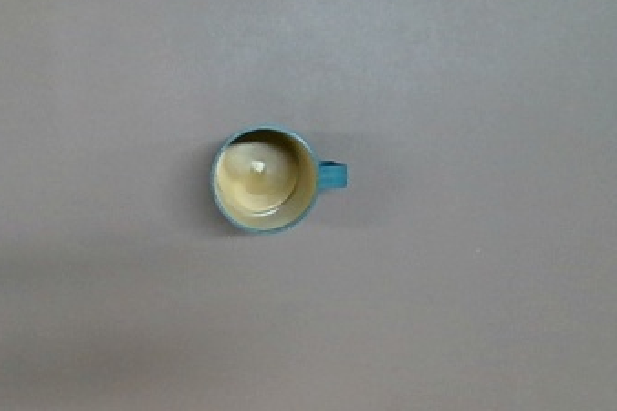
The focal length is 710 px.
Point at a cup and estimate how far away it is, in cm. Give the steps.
Pixel: (271, 178)
Opposite edges: (221, 213), (307, 147)
Size in the image = sqrt((307 - 221)**2 + (213 - 147)**2) = 108 px
Real size ~ 9.2 cm
Distance = focal length * real size / size in the image = 710 * 9.2 / 108 = 60.5 cm
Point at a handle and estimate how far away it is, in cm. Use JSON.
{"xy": [331, 172], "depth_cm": 60.7}
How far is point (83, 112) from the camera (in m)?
0.622
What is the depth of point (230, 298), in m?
0.654
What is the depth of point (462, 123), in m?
0.615
